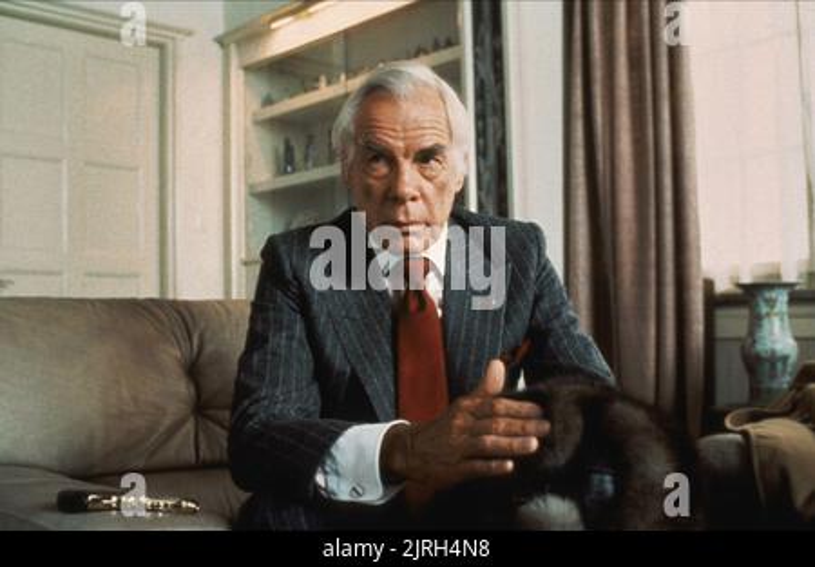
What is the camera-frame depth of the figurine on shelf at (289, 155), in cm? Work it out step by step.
Edges: (289, 137), (289, 174)
True size across the view ≈ 16.8 cm
Size in the image = 174 − 137 = 37 px
Focal length ≈ 850 px
Distance from the camera = focal length × true size ÷ size in the image = 850 × 16.8 ÷ 37 = 385.9 cm
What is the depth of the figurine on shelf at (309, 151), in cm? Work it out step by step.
Edges: (310, 133), (308, 168)
True size across the view ≈ 15.9 cm
Size in the image = √((310 − 308)² + (168 − 133)²) = 35 px
Distance from the camera = focal length × true size ÷ size in the image = 850 × 15.9 ÷ 35 = 386.1 cm
